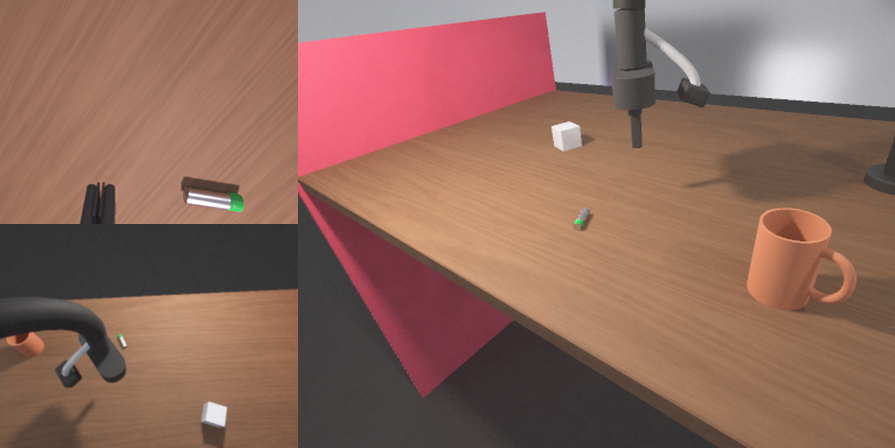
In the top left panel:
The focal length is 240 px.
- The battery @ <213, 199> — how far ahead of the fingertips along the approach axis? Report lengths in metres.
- 0.077 metres
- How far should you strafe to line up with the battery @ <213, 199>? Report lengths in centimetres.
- right 8.3 centimetres
